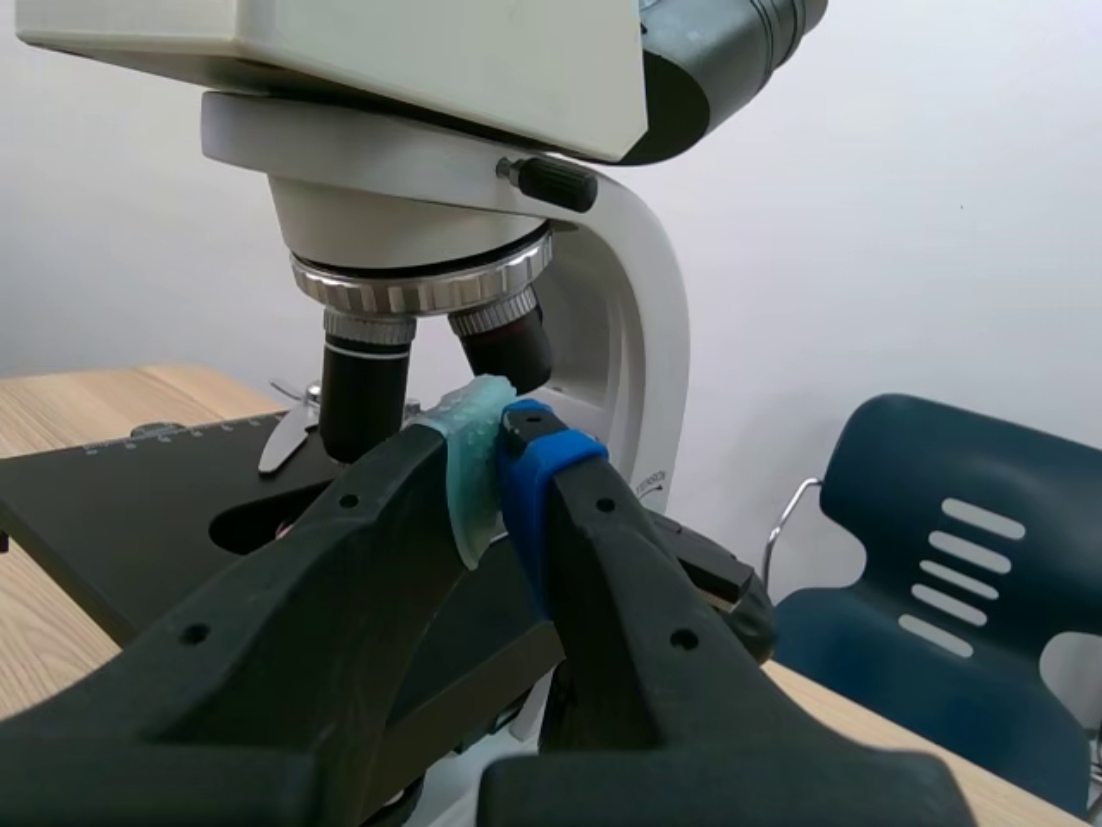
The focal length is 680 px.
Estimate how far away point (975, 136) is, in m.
0.940
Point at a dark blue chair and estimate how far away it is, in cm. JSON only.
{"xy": [930, 552], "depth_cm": 99.3}
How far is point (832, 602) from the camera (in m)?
1.082
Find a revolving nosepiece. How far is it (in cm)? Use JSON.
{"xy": [422, 278], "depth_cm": 15.2}
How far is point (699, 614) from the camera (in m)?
0.071
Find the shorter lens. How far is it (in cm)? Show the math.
Pixel: (508, 336)
Edges: (470, 361), (545, 334)
Size in the image = √((545 − 470)² + (361 − 334)²) = 80 px
True size ≈ 2.1 cm
Depth = focal length × true size / size in the image = 680 × 2.1 / 80 = 17.9 cm
